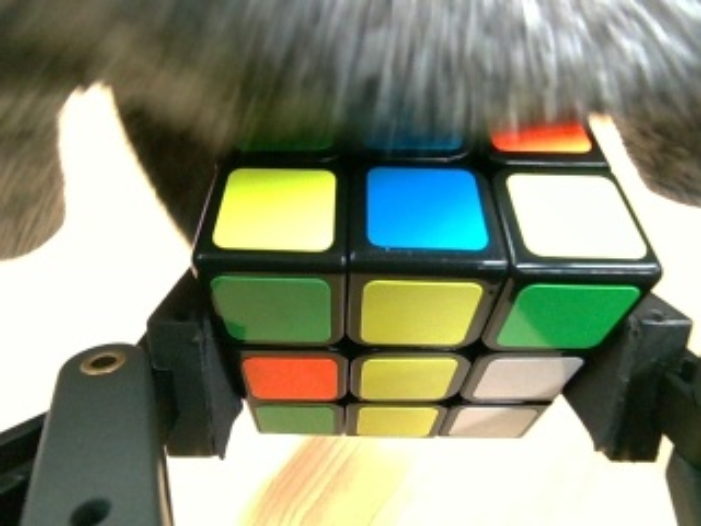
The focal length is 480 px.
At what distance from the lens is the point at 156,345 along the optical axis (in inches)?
2.82

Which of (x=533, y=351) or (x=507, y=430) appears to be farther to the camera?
(x=507, y=430)

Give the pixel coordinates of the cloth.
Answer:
[406,66]

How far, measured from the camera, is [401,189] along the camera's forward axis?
0.238 ft

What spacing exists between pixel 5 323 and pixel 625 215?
0.284m

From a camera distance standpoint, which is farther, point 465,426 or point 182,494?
point 182,494

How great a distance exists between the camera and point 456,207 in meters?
0.071

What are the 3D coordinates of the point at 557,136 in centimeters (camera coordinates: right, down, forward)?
(3.4, -2.1, 7.8)

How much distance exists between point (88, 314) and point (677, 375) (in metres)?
0.259

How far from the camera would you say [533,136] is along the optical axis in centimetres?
7.7

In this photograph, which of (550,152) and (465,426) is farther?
(465,426)

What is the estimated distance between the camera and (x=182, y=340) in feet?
0.232

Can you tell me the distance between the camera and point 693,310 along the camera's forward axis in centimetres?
25.6

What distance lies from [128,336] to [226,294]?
19.8 centimetres

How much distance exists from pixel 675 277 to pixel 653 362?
24.4 cm

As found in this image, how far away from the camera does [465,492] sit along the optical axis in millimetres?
190

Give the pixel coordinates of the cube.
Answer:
(421, 296)

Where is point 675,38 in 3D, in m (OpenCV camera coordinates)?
(0.047, -0.033, 0.069)

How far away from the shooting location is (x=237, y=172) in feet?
0.242
